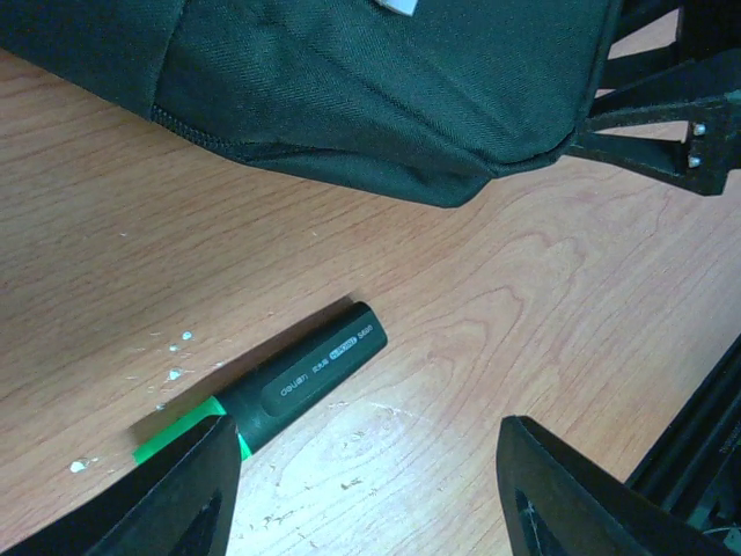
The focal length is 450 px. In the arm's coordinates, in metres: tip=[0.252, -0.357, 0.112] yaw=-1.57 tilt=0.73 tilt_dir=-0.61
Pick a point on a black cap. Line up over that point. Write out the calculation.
Black cap: at (301, 375)
Where the gripper would land: (265, 401)
Offset right in the picture: about 0.014 m
Offset up in the picture: about 0.009 m
Picture right, in the arm's axes = (cos(yaw), sin(yaw)) = (cos(-1.57), sin(-1.57)) = (0.001, -1.000)
Picture up, in the arm's axes = (-sin(yaw), cos(yaw)) = (1.000, 0.001)
Move = offset right * picture right + offset up * picture up = 0.014 * (0.001, -1.000) + 0.009 * (1.000, 0.001) = (0.009, -0.014) m
New position = tip + move = (0.252, -0.357) + (0.009, -0.014) = (0.261, -0.371) m
Distance to move = sqrt(0.009^2 + (-0.014)^2) = 0.017 m
Lined up before moving (within 0.02 m)? 0.017 < 0.02, so yes
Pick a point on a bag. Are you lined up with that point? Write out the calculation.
Bag: at (371, 82)
Where the gripper would land: (265, 401)
Offset right in the picture: about 0.007 m
Offset up in the picture: about 0.090 m
Picture right, in the arm's axes = (cos(yaw), sin(yaw)) = (cos(-1.57), sin(-1.57)) = (0.001, -1.000)
Picture up, in the arm's axes = (-sin(yaw), cos(yaw)) = (1.000, 0.001)
Move = offset right * picture right + offset up * picture up = 0.007 * (0.001, -1.000) + 0.090 * (1.000, 0.001) = (0.090, -0.007) m
New position = tip + move = (0.252, -0.357) + (0.090, -0.007) = (0.342, -0.364) m
Distance to move = sqrt(0.090^2 + (-0.007)^2) = 0.090 m
Lined up (within 0.02 m)? 0.090 >= 0.02, so no
